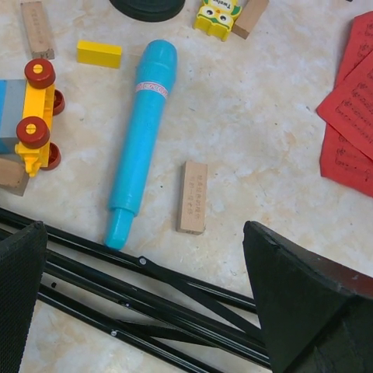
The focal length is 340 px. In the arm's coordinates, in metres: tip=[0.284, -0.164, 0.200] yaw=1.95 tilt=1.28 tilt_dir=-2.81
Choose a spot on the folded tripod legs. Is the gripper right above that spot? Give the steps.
Folded tripod legs: pixel (113, 292)
Going straight down, the gripper lands at: (119, 277)
Gap right in the image ~ -0.004 m
Gap up in the image ~ -0.013 m
Image right, in the arm's axes = (cos(yaw), sin(yaw)) = (cos(1.95), sin(1.95)) = (-0.370, 0.929)
Image up, in the arm's axes = (-sin(yaw), cos(yaw)) = (-0.929, -0.370)
Move = gap right * image right + gap up * image up = -0.004 * (-0.370, 0.929) + (-0.013) * (-0.929, -0.370) = (0.014, 0.001) m
Goal = tip + move = (0.284, -0.164) + (0.014, 0.001) = (0.298, -0.163) m
Distance to move = sqrt(0.014**2 + 0.001**2) = 0.014 m
Lined up (within 0.02 m)? 0.014 < 0.02, so yes
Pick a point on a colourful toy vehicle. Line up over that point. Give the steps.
Colourful toy vehicle: pixel (5, 116)
Going straight down, the gripper lands at: (119, 277)
Gap right in the image ~ -0.111 m
Gap up in the image ~ 0.140 m
Image right, in the arm's axes = (cos(yaw), sin(yaw)) = (cos(1.95), sin(1.95)) = (-0.370, 0.929)
Image up, in the arm's axes = (-sin(yaw), cos(yaw)) = (-0.929, -0.370)
Move = gap right * image right + gap up * image up = -0.111 * (-0.370, 0.929) + 0.140 * (-0.929, -0.370) = (-0.089, -0.155) m
Goal = tip + move = (0.284, -0.164) + (-0.089, -0.155) = (0.195, -0.319) m
Distance to move = sqrt((-0.089)**2 + (-0.155)**2) = 0.179 m
Lined up before the move (within 0.02 m)? 0.179 >= 0.02, so no
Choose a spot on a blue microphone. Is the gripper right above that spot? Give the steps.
Blue microphone: pixel (140, 132)
Going straight down, the gripper lands at: (119, 277)
Gap right in the image ~ 0.017 m
Gap up in the image ~ 0.143 m
Image right, in the arm's axes = (cos(yaw), sin(yaw)) = (cos(1.95), sin(1.95)) = (-0.370, 0.929)
Image up, in the arm's axes = (-sin(yaw), cos(yaw)) = (-0.929, -0.370)
Move = gap right * image right + gap up * image up = 0.017 * (-0.370, 0.929) + 0.143 * (-0.929, -0.370) = (-0.139, -0.037) m
Goal = tip + move = (0.284, -0.164) + (-0.139, -0.037) = (0.145, -0.201) m
Distance to move = sqrt((-0.139)**2 + (-0.037)**2) = 0.144 m
Lined up (within 0.02 m)? 0.144 >= 0.02, so no
